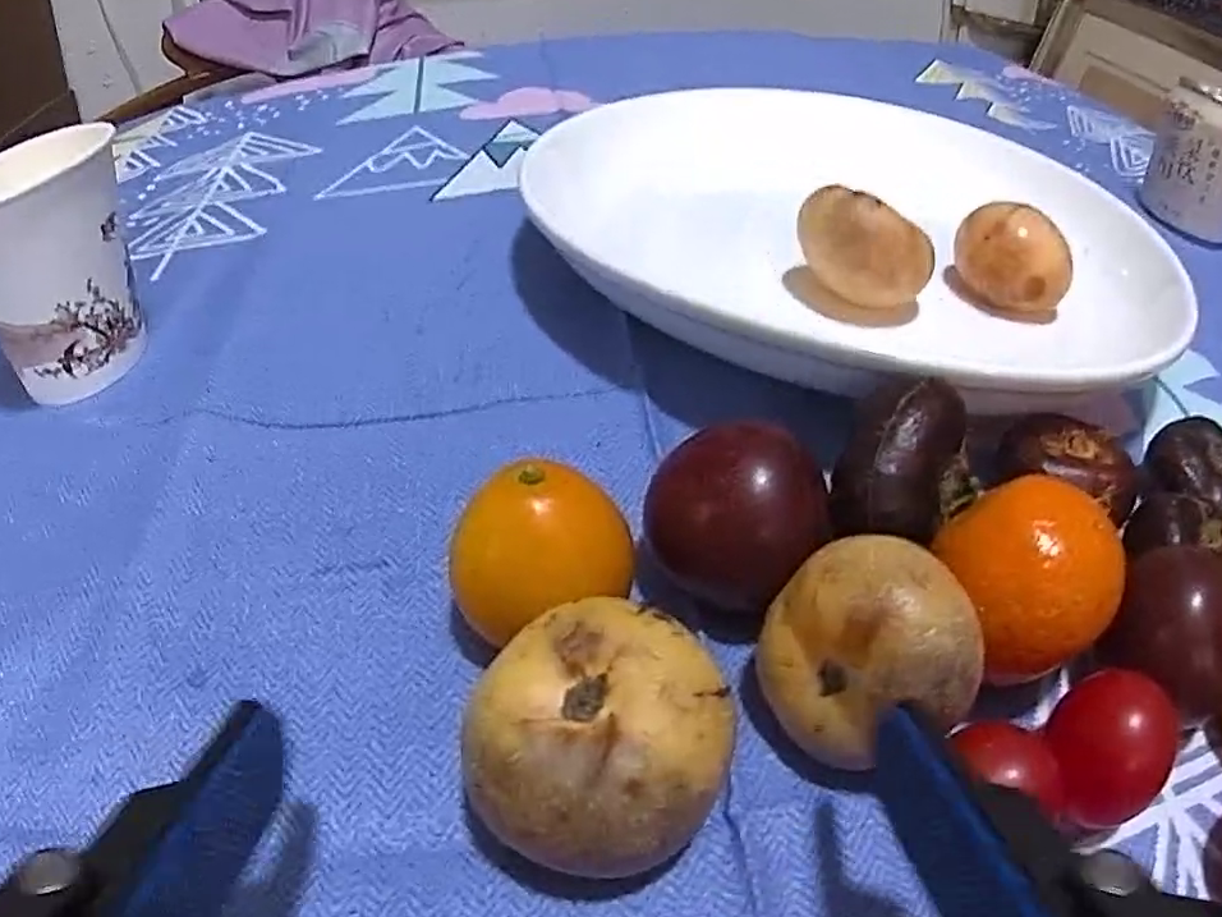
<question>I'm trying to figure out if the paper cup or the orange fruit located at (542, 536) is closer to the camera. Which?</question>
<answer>The orange fruit.</answer>
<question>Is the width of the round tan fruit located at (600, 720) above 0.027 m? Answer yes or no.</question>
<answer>Yes.</answer>
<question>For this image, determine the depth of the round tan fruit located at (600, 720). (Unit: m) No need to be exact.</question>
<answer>0.11 m.</answer>
